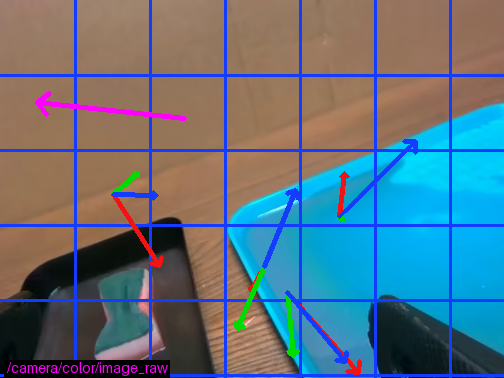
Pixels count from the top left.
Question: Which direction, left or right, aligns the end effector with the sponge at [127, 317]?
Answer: Left.

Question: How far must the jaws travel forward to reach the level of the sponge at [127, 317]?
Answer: Approximately 0.148 meters.

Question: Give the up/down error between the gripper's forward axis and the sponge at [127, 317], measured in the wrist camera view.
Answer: Down 0.161 meters.

